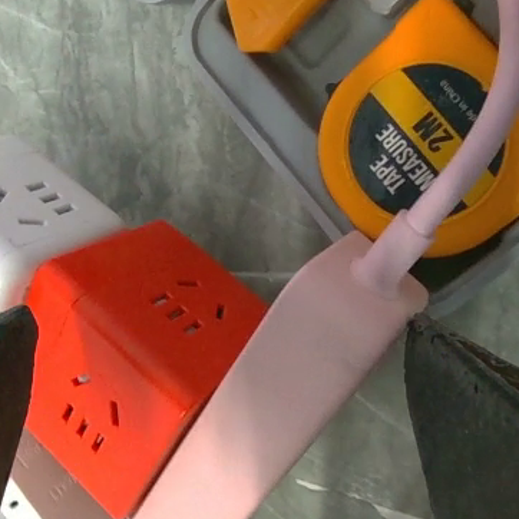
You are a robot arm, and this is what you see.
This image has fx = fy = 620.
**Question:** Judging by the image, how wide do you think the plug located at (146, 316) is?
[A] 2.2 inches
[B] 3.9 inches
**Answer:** [A]

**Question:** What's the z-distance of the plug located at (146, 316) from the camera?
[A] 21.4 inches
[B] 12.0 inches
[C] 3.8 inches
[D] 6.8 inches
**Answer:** [D]

